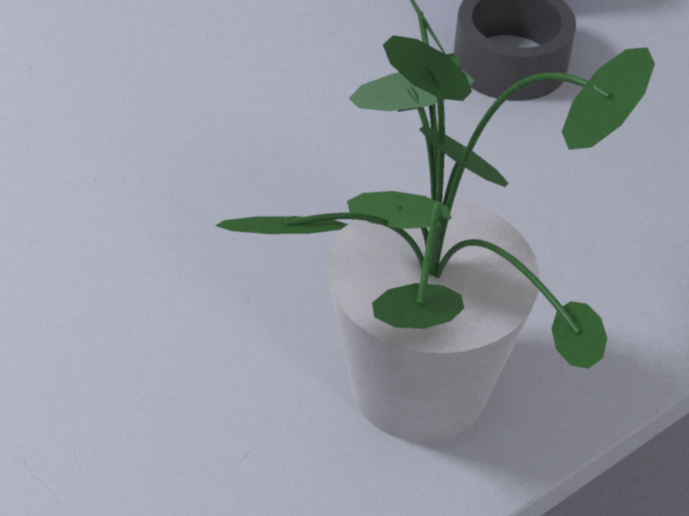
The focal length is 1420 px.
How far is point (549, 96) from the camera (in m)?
1.200
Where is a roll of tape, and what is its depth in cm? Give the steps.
Position in the image: (512, 62)
Endpoints: (454, 49), (571, 49)
Size in pixels = 571 - 454 = 117 px
True size: about 9.8 cm
Distance = focal length * true size / size in pixels = 1420 * 9.8 / 117 = 118.9 cm
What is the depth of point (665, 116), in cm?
118.8
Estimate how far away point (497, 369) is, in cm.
90.9
